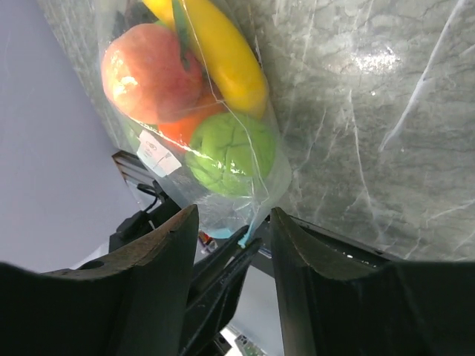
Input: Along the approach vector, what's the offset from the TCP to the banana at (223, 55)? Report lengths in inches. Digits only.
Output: 4.4
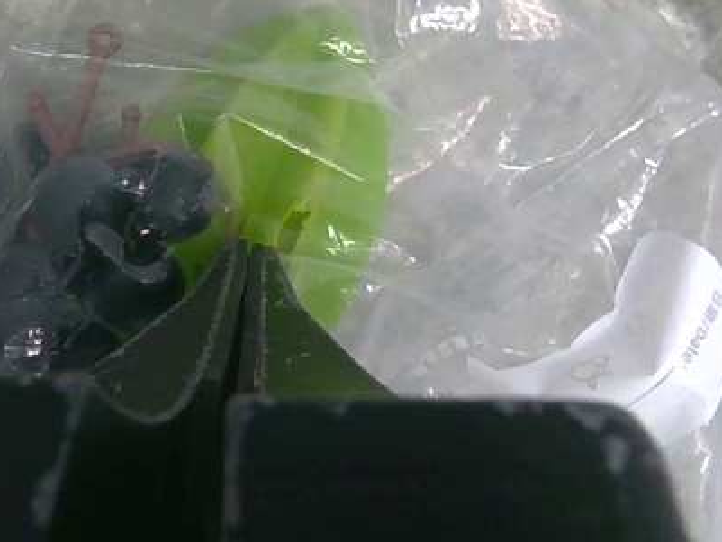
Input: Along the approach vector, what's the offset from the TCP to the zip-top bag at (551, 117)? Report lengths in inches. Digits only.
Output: 3.9
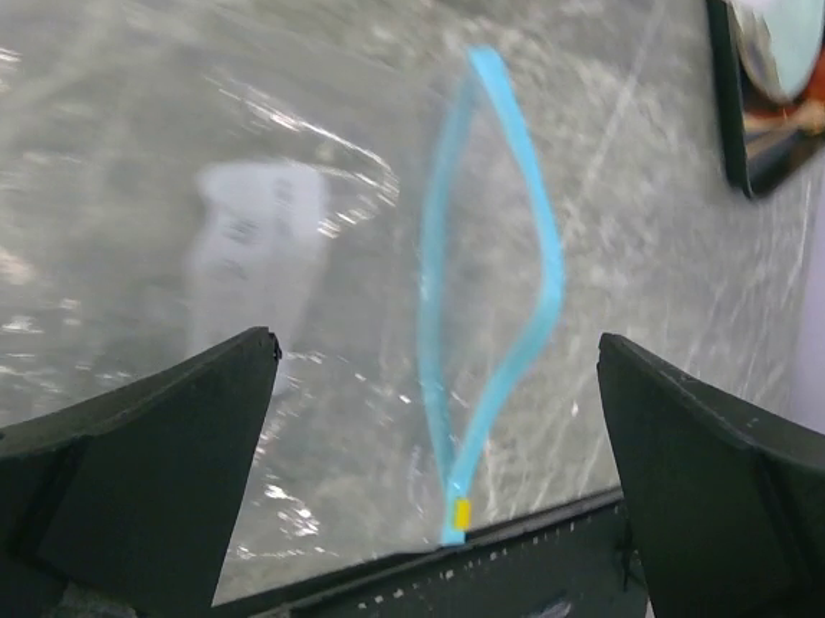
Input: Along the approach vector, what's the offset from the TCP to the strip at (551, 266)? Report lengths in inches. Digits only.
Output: 6.6
